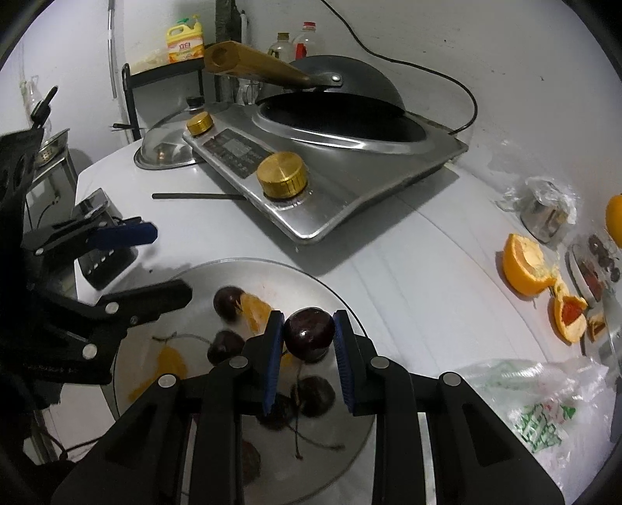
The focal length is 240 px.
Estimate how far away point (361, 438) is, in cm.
10.5
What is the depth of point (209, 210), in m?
0.284
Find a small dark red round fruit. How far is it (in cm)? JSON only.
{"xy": [310, 328], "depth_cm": 10.5}
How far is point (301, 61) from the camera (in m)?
0.319
